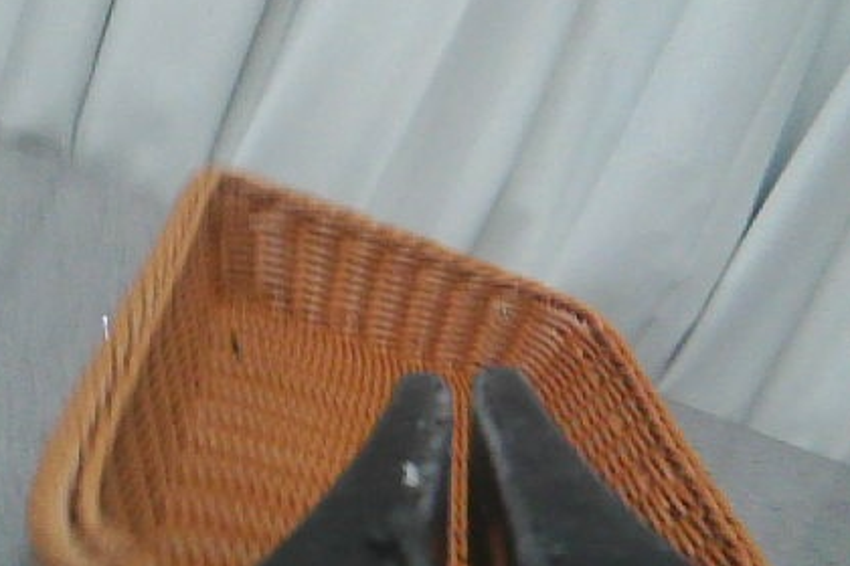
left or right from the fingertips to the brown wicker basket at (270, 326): Left
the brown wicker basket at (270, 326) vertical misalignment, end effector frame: 16.3 cm down
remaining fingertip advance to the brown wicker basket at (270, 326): 35.8 cm
